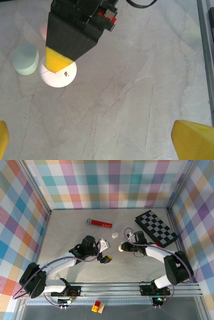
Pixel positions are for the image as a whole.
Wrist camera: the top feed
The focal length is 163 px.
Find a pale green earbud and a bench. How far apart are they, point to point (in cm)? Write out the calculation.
Pale green earbud: at (25, 59), depth ≈ 27.7 cm
Bench: at (144, 93), depth ≈ 27.1 cm
Offset across the image ≈ 20.9 cm
Depth offset = 27.7 - 27.1 = 0.6 cm
Straight-line distance = sqrt(offset across the image^2 + depth offset^2) = sqrt(20.9^2 + 0.6^2) = 20.9 cm
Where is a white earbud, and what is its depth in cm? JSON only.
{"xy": [58, 73], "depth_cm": 21.0}
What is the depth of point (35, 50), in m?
0.290
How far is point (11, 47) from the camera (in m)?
0.325
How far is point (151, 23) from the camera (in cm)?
36.9
